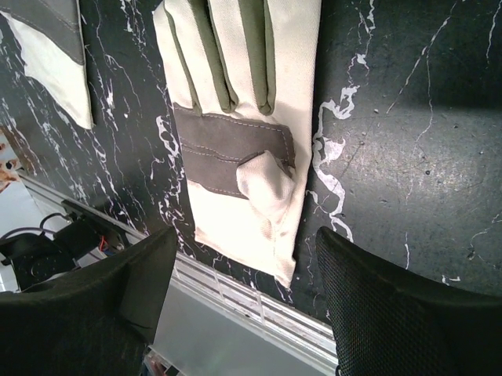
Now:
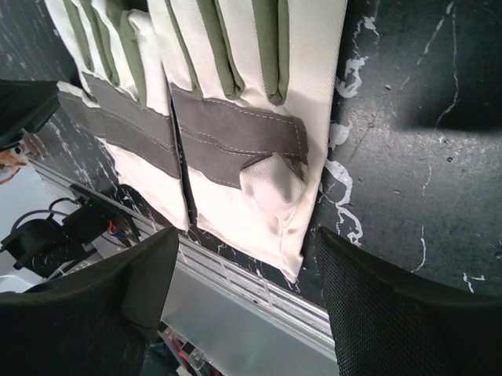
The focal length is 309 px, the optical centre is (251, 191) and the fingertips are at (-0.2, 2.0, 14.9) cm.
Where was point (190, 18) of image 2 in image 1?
[192, 45]
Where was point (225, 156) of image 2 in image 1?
[222, 165]
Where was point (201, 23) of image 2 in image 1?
[201, 48]
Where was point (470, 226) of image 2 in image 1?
[446, 231]
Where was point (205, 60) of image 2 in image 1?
[205, 80]
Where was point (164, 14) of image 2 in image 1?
[170, 44]
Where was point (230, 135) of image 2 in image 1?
[227, 145]
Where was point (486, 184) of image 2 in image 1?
[458, 193]
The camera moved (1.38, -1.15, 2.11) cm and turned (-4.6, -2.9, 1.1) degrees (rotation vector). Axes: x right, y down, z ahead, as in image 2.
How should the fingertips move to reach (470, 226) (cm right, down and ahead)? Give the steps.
Match in image 1: (446, 231)
Lens distortion: small
With the camera's turn undone = (446, 231) rotated by (4.6, 2.9, -1.1) degrees = (468, 203)
Parallax in y = 203 - 226 = -23 px
Pixels from centre = 203 - 191 = 12 px
Depth = (focal length * move down - pixels from centre * move ahead) / parallax = (309 * (-1.15) - 12 * 2.11) / (-23) = (-355.35 - 25.32) / (-23) = -380.67 / (-23) = 16.6 cm
Right of the camera ≈ 12.0 cm
Down from the camera ≈ 1.9 cm
Offset = (right, down, depth) - fingertips = (12.0, 1.9, 16.6) - (-0.2, 2.0, 14.9) = (12.2, -0.1, 1.7) cm
Would the fingertips close on that exact spot? no
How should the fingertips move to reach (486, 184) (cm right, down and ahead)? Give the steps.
Match in image 1: (458, 193)
Lens distortion: small
With the camera's turn undone = (458, 193) rotated by (4.6, 2.9, -1.1) degrees = (482, 163)
Parallax in y = 163 - 184 = -21 px
Pixels from centre = 163 - 191 = -28 px
Depth = (focal length * move down - pixels from centre * move ahead) / parallax = (309 * (-1.15) - (-28) * 2.11) / (-21) = (-355.35 - (-59.08)) / (-21) = -296.27 / (-21) = 14.1 cm
Right of the camera ≈ 10.9 cm
Down from the camera ≈ -0.3 cm
Offset = (right, down, depth) - fingertips = (10.9, -0.3, 14.1) - (-0.2, 2.0, 14.9) = (11.1, -2.3, -0.8) cm
Would the fingertips close on that exact spot? no
